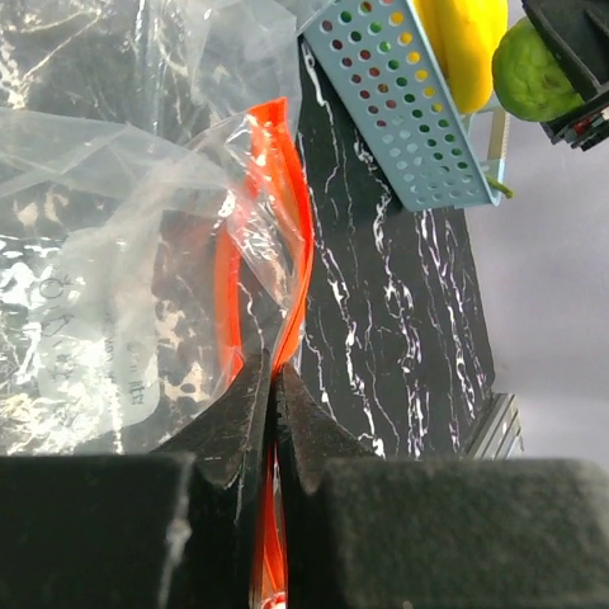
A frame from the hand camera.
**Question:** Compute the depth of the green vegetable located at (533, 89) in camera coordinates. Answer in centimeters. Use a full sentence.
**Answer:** Looking through the camera, the green vegetable located at (533, 89) is about 31.8 cm away.

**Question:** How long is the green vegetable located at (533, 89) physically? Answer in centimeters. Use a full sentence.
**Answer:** Based on the photo, the length of the green vegetable located at (533, 89) is estimated at 6.1 cm.

